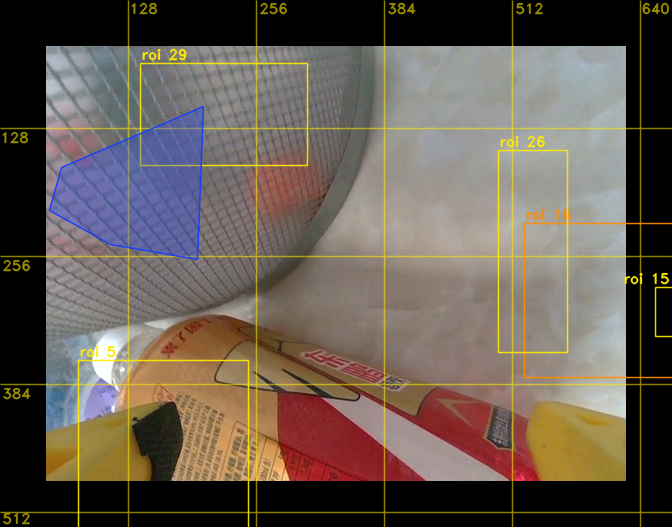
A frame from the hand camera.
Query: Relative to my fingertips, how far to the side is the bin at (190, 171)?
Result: 42 millimetres left
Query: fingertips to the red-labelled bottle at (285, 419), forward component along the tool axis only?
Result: approximately 11 millimetres
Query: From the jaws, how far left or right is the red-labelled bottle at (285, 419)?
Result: 19 millimetres left
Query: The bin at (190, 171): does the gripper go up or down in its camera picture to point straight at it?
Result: up
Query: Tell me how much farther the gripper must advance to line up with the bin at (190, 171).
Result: approximately 30 millimetres
